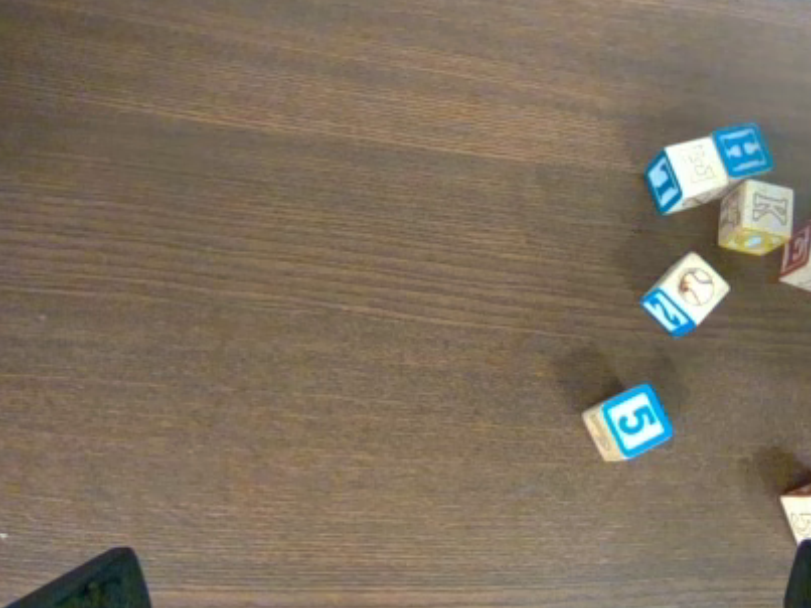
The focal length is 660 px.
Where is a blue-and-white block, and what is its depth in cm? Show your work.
Position in the image: (628, 427)
Endpoints: (594, 441), (661, 408)
Apparent size = √((661 − 594)² + (441 − 408)²) = 75 px
Physical size ≈ 3.8 cm
Depth = focal length × physical size / apparent size = 660 × 3.8 / 75 = 33.4 cm
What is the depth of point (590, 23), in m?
0.418
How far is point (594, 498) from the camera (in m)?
0.352
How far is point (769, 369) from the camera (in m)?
0.383
